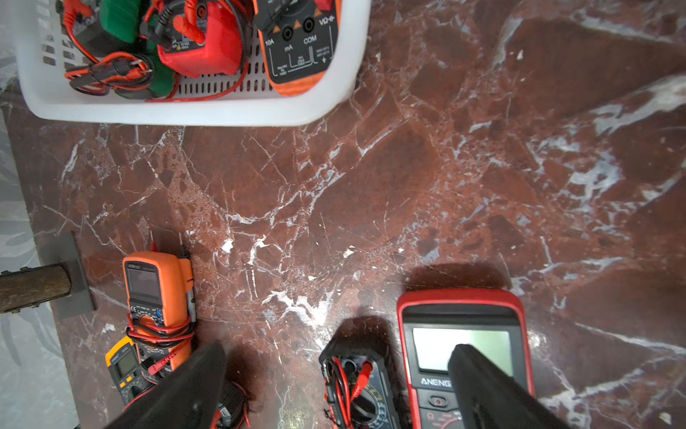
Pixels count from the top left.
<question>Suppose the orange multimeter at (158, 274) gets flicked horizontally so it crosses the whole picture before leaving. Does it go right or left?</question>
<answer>Right.</answer>
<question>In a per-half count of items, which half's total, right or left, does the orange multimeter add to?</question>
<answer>Left.</answer>
